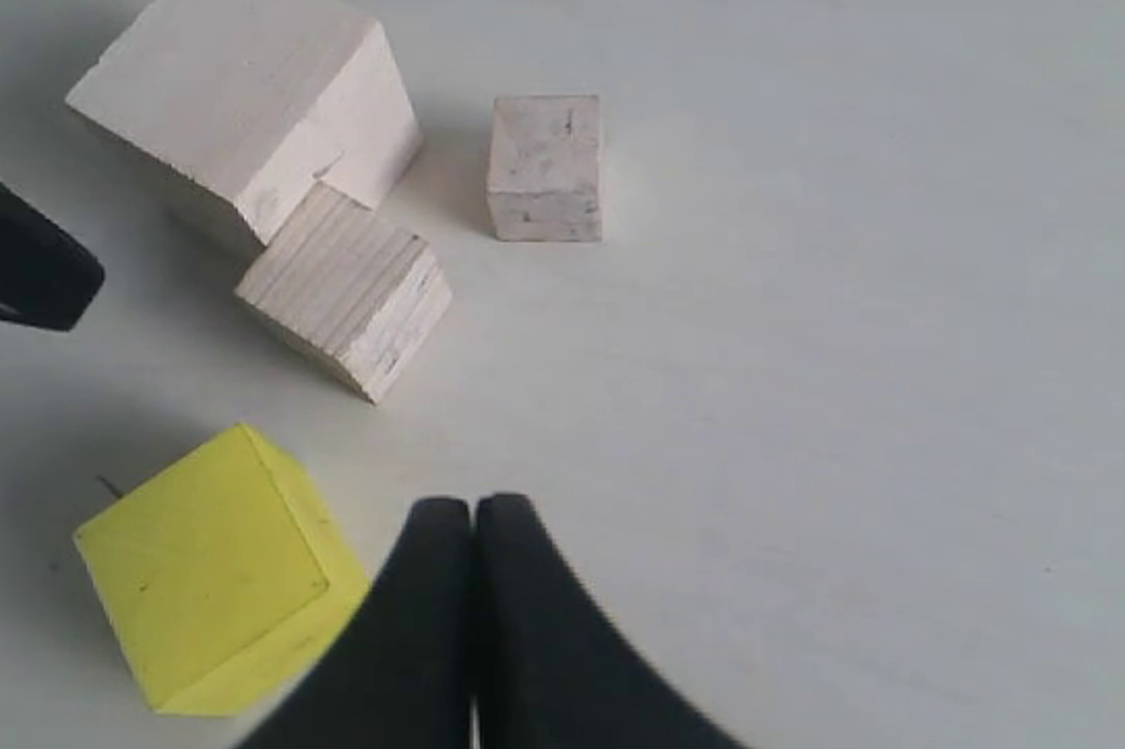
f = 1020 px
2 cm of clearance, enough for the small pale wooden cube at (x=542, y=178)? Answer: Nope.
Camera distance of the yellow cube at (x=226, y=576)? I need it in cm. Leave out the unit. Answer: 29.6
